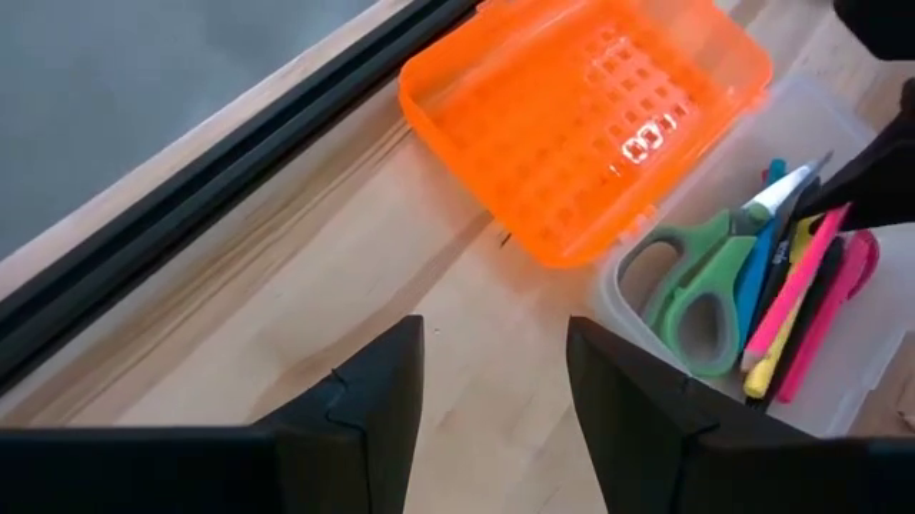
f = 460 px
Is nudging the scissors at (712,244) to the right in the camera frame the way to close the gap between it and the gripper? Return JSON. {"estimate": "no"}
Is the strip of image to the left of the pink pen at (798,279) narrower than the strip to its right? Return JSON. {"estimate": "no"}
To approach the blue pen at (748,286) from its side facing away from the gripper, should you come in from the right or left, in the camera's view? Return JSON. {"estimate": "right"}
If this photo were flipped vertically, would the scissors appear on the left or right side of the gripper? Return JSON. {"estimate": "right"}
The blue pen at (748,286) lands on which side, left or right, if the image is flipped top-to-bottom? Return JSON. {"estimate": "right"}
